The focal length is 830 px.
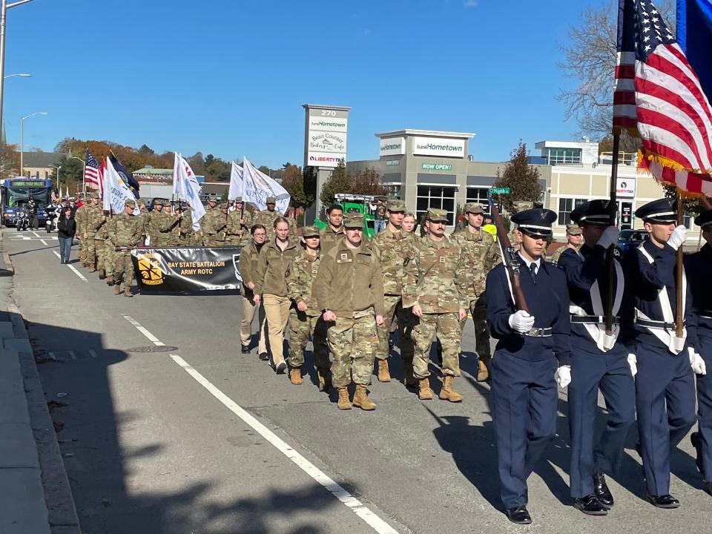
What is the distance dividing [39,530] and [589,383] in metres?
3.68

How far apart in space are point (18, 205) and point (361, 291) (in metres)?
50.1

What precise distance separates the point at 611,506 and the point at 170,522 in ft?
9.78

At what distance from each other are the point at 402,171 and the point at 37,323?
4733 cm

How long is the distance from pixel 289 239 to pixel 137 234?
9346 mm

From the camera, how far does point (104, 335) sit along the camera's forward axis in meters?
12.9

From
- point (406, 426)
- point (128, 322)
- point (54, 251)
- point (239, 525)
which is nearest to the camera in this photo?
point (239, 525)

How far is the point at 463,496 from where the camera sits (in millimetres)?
5883

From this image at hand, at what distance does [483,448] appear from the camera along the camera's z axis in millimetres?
7086

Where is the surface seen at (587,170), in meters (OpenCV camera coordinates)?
(17.88, -7.43, 63.91)

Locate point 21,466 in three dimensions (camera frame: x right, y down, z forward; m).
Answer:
(-2.50, 1.49, 6.16)

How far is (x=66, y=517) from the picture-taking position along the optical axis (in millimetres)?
5281

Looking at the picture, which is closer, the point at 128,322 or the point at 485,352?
the point at 485,352

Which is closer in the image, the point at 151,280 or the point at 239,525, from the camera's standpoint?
the point at 239,525

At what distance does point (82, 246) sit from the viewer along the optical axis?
25.8m

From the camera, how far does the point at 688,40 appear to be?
5996mm

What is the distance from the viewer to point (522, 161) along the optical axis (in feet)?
183

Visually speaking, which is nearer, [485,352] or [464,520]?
[464,520]

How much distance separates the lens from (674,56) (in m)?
5.74

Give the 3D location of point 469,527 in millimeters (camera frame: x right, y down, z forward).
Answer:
(730, 1672, 5297)

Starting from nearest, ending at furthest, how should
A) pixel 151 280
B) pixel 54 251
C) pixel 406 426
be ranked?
pixel 406 426 < pixel 151 280 < pixel 54 251

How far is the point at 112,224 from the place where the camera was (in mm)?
19422

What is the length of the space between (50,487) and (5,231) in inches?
1798
